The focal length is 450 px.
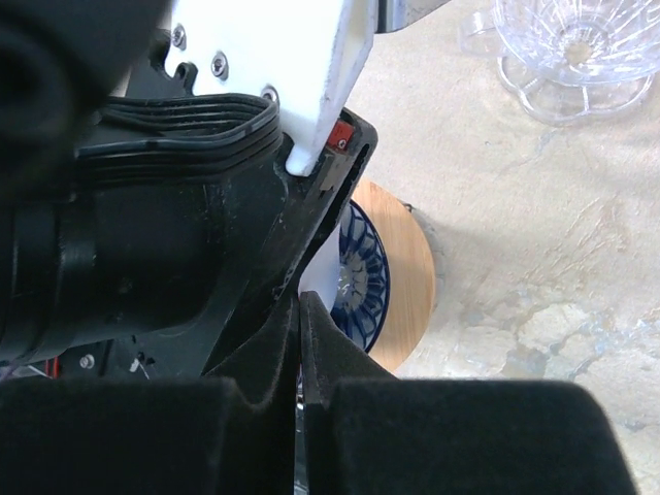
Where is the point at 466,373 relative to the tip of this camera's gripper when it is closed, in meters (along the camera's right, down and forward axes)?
(0.106, 0.071, 0.168)

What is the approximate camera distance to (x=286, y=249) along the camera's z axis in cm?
10.6

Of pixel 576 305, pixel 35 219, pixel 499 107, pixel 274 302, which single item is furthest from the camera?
pixel 499 107

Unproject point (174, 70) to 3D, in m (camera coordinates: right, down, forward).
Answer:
(-0.041, -0.047, 0.116)

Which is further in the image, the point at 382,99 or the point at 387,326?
the point at 382,99

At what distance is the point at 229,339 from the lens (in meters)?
0.113

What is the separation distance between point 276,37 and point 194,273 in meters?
0.054

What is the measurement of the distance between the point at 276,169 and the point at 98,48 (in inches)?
2.12

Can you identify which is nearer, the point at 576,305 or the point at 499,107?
the point at 576,305

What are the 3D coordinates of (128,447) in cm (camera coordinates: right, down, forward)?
(-1.4, 1.4, 3.0)

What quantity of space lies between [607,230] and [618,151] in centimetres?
5.1

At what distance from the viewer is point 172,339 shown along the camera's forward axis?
12.0 cm

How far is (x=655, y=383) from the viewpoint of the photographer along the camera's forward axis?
0.282 metres

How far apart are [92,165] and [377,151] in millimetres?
288

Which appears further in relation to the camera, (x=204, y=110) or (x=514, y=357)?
(x=514, y=357)

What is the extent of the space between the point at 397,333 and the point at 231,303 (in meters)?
0.138

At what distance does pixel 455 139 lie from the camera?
329mm

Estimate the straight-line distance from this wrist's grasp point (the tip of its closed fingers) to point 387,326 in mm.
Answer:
93

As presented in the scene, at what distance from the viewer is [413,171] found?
1.108 ft

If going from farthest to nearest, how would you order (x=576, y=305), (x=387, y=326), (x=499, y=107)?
1. (x=499, y=107)
2. (x=576, y=305)
3. (x=387, y=326)

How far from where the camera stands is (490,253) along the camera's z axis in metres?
0.317

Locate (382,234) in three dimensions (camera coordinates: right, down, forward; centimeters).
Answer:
(2.6, -0.7, 23.3)

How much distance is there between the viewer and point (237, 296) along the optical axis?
10.5cm

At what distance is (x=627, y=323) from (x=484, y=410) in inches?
12.26

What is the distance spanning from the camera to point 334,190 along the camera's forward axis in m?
0.107

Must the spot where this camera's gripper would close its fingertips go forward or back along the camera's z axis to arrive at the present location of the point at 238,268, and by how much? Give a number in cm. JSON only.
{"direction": "back", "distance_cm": 4.5}

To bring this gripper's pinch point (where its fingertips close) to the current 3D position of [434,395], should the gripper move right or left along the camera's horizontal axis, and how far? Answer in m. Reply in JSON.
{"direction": "right", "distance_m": 0.018}
